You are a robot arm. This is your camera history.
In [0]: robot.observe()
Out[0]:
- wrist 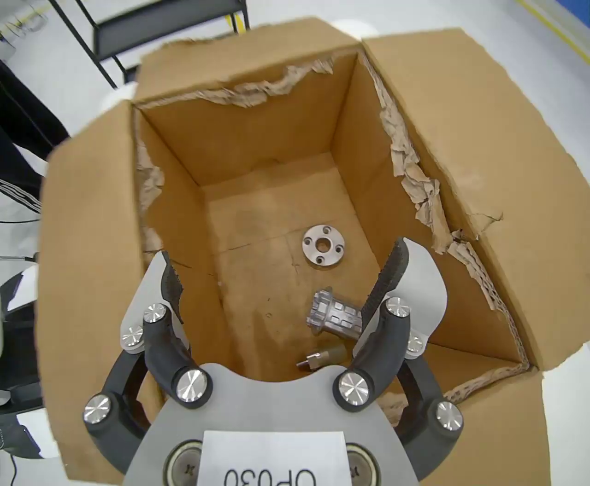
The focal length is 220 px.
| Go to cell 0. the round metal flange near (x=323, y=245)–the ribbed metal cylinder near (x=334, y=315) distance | 95 millimeters |
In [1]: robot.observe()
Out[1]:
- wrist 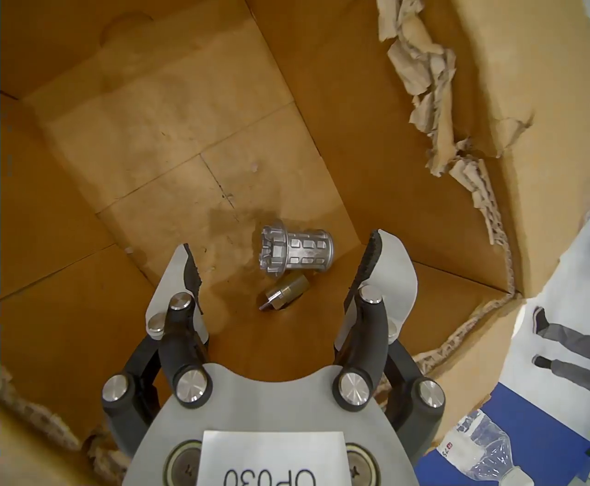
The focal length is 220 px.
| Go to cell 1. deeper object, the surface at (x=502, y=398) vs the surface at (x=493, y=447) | the surface at (x=502, y=398) |
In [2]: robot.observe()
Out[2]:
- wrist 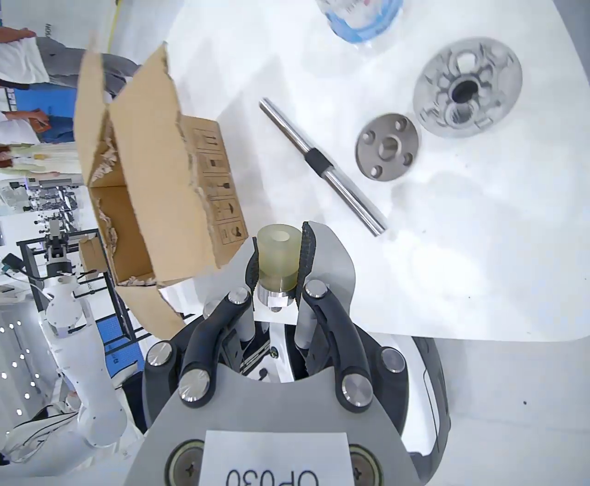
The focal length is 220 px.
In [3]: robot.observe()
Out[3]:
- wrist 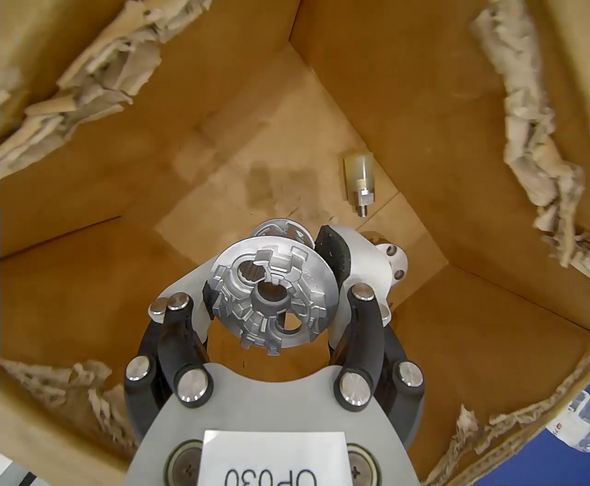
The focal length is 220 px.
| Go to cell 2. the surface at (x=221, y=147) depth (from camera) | 394 millimeters |
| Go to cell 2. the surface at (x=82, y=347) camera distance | 547 millimeters |
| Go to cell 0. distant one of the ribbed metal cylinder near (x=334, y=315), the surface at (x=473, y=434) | the ribbed metal cylinder near (x=334, y=315) |
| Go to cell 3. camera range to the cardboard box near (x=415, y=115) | 133 millimeters |
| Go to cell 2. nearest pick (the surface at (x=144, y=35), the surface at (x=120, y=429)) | the surface at (x=120, y=429) |
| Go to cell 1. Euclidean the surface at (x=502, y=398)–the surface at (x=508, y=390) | 29 millimeters |
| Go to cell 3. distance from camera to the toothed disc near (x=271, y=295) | 100 millimeters |
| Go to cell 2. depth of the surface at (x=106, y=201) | 510 millimeters |
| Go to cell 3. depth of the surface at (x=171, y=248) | 216 millimeters |
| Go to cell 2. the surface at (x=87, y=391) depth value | 534 millimeters |
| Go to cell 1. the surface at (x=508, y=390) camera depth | 562 millimeters |
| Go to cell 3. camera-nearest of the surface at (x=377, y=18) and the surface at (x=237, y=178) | the surface at (x=377, y=18) |
